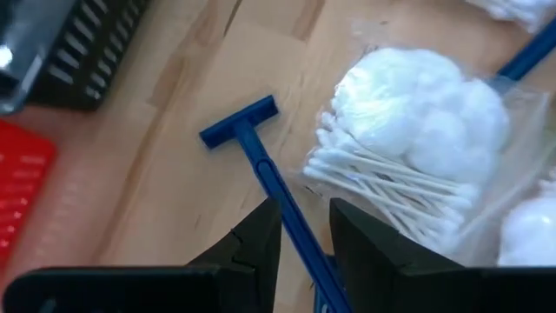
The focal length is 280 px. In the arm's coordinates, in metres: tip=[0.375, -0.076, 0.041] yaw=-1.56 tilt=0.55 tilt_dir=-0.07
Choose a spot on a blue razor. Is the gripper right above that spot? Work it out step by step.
Blue razor: at (260, 161)
Spot straight below the gripper: (299, 210)
Offset right in the image ≈ -0.019 m
Offset up in the image ≈ 0.022 m
Image right, in the arm's axes = (cos(yaw), sin(yaw)) = (cos(-1.56), sin(-1.56)) = (0.011, -1.000)
Image up, in the arm's axes = (-sin(yaw), cos(yaw)) = (1.000, 0.011)
Move = offset right × image right + offset up × image up = -0.019 × (0.011, -1.000) + 0.022 × (1.000, 0.011) = (0.022, 0.019) m
Target = tip + move = (0.375, -0.076) + (0.022, 0.019) = (0.397, -0.057) m
Length of the move = √(0.022² + 0.019²) = 0.029 m
Lined up (within 0.02 m)? 0.029 ≥ 0.02, so no
